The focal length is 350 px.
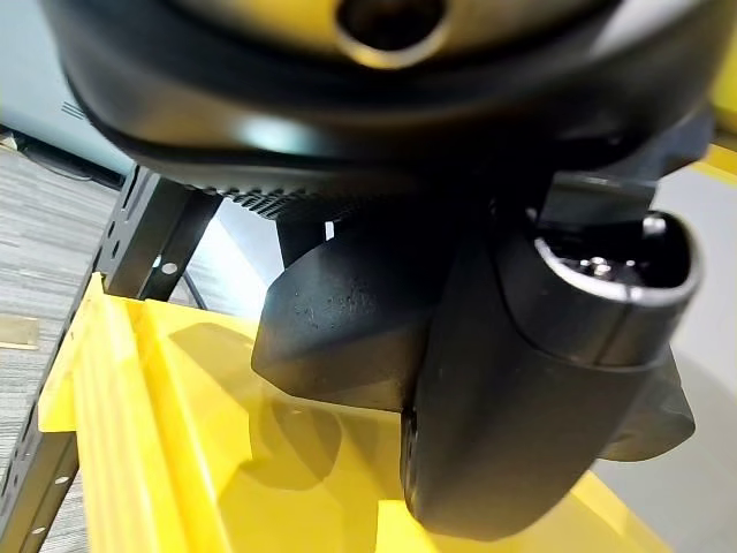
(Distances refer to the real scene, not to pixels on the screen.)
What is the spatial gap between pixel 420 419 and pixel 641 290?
5.0 centimetres

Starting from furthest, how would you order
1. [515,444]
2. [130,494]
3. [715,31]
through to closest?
[130,494], [515,444], [715,31]

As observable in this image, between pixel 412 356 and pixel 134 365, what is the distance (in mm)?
107

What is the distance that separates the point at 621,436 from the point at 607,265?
6.2cm

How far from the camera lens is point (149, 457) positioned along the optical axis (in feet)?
0.335

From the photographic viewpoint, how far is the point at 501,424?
0.063 metres

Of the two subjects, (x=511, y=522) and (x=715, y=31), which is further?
(x=511, y=522)

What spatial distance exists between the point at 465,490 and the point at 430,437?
0.013m

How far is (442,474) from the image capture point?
0.249 ft

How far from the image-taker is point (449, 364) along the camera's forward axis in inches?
2.69

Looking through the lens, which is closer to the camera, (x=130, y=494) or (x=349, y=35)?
(x=349, y=35)

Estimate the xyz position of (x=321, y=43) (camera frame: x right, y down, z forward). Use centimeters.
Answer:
(-0.7, -3.0, 4.2)

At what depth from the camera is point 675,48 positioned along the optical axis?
4.2 cm

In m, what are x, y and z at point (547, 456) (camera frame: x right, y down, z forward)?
(0.031, 0.031, 0.065)

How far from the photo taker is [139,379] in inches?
4.82

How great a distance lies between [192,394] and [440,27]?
13.1 centimetres

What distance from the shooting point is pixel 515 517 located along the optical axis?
77mm

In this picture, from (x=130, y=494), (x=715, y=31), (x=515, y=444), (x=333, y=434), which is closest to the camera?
(x=715, y=31)

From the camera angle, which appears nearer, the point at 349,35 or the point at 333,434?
the point at 349,35

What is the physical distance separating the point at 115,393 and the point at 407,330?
0.355ft

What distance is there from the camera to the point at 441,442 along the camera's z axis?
0.074m

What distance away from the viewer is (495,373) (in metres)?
0.060

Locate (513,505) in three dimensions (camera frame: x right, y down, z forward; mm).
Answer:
(28, 46, 75)
